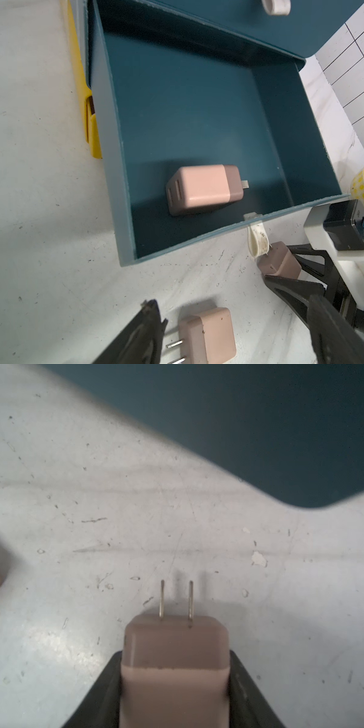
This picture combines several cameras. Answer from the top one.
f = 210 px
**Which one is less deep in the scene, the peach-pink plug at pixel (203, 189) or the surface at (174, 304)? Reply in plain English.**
Comparing the peach-pink plug at pixel (203, 189) and the surface at (174, 304), the smaller distance from the camera belongs to the peach-pink plug at pixel (203, 189).

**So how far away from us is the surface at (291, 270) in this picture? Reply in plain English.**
The surface at (291, 270) appears at a camera distance of 9.6 inches.

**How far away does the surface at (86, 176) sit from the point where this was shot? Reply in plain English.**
The surface at (86, 176) lies at roughly 9.0 inches from the camera.

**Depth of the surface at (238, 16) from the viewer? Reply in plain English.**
The depth at the surface at (238, 16) is 5.3 inches.

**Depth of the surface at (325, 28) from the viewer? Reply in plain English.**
From the look of it, the surface at (325, 28) is 6.0 inches from the camera.

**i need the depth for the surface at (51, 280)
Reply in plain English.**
In camera coordinates, the surface at (51, 280) has a depth of 7.6 inches.

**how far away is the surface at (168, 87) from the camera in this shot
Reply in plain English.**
The distance from the camera to the surface at (168, 87) is 7.2 inches.

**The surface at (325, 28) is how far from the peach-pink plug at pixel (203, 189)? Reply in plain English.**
Straight-line distance, the peach-pink plug at pixel (203, 189) to the surface at (325, 28): 6.2 inches.

